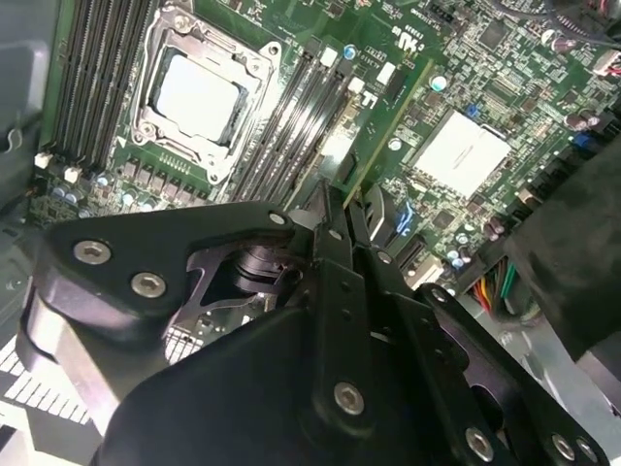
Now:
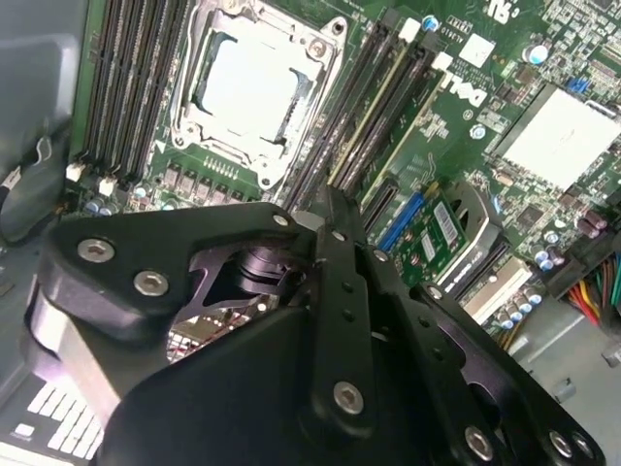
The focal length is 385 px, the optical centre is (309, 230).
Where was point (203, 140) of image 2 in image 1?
[158, 138]
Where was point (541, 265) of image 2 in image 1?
[453, 263]
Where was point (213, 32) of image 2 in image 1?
[167, 47]
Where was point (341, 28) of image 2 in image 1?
[276, 50]
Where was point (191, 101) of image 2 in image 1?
[148, 104]
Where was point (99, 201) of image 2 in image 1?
[65, 187]
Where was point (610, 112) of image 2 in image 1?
[502, 135]
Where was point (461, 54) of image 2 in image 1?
[378, 78]
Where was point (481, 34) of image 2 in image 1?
[394, 63]
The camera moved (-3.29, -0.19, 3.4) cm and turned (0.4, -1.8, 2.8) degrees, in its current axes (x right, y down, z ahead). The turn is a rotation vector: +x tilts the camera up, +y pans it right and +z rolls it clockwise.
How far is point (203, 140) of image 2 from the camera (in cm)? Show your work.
Same point in image 1: (158, 138)
Lens distortion: small
Without the rotation = (158, 138) rotated by (-0.4, 1.8, -2.8) degrees = (168, 149)
Shift in x = 168 - 203 = -35 px
Pixels from centre = 168 - 309 = -141 px
Depth = (focal length * move right - pixels from centre * move ahead) / shift = (385 * (-3.29) - (-141) * 3.4) / (-35) = (-1266.65 - (-479.4)) / (-35) = -787.25 / (-35) = 22.5 cm
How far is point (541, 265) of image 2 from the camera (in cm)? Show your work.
Same point in image 1: (453, 263)
Lens distortion: small
Without the rotation = (453, 263) rotated by (-0.4, 1.8, -2.8) degrees = (469, 259)
Shift in x = 469 - 541 = -72 px
Pixels from centre = 469 - 309 = 160 px
Depth = (focal length * move right - pixels from centre * move ahead) / shift = (385 * (-3.29) - 160 * 3.4) / (-72) = (-1266.65 - 544) / (-72) = -1810.65 / (-72) = 25.1 cm
